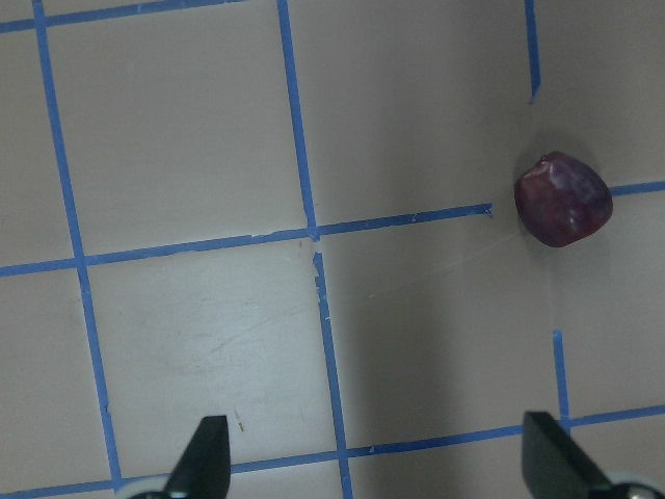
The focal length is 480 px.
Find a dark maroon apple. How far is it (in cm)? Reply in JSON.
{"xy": [562, 197], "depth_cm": 43.9}
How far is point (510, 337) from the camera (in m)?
0.505
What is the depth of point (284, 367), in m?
0.503
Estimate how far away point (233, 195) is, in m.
0.488
